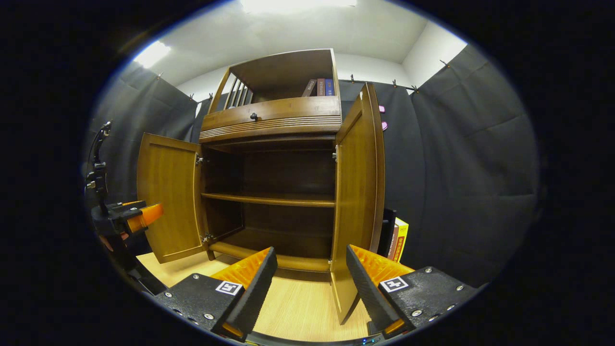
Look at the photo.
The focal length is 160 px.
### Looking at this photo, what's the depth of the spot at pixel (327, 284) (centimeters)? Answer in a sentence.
From the viewpoint of this photo, the spot at pixel (327, 284) is 46.4 cm away.

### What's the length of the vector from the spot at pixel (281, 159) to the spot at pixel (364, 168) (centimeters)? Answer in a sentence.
Measured in 3D, the distance from the spot at pixel (281, 159) to the spot at pixel (364, 168) is 69.0 cm.

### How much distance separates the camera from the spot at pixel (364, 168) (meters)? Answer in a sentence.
Looking through the camera, the spot at pixel (364, 168) is about 0.210 m away.

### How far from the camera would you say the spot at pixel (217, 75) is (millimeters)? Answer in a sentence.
The spot at pixel (217, 75) lies at roughly 1254 mm from the camera.

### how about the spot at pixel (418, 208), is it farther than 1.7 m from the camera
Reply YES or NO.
NO

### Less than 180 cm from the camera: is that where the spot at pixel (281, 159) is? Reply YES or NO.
YES

